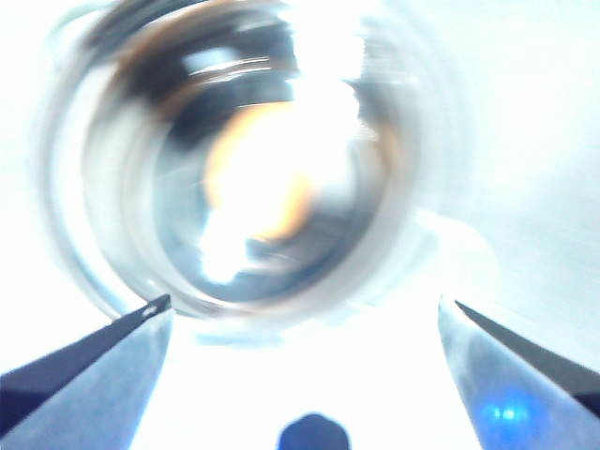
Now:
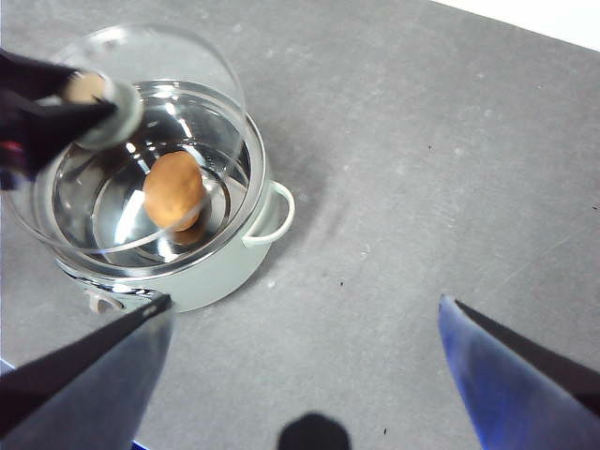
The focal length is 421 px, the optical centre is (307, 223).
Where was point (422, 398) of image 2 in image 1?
out of view
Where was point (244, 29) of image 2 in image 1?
out of view
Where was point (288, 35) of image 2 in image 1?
out of view
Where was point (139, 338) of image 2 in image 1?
on the gripper
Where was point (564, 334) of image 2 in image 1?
out of view
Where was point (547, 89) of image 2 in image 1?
out of view
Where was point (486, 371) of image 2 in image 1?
on the gripper
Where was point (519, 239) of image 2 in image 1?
out of view
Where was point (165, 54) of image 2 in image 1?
out of view
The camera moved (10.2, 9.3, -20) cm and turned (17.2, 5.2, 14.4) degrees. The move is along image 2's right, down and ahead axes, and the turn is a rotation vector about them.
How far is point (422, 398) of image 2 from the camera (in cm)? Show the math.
Match in image 1: out of view, so can't triangulate
Depth by eye ≈ 46.1 cm
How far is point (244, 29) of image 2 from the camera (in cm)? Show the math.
Match in image 1: out of view, so can't triangulate
Depth by eye ≈ 71.1 cm
